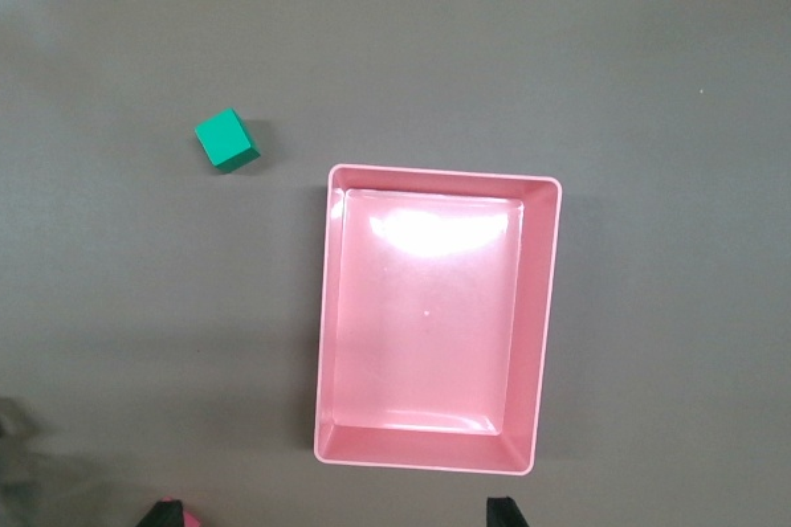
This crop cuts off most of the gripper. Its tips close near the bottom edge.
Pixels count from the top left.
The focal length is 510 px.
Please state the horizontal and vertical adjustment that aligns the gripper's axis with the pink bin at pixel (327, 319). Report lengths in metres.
0.032 meters left / 0.012 meters up.
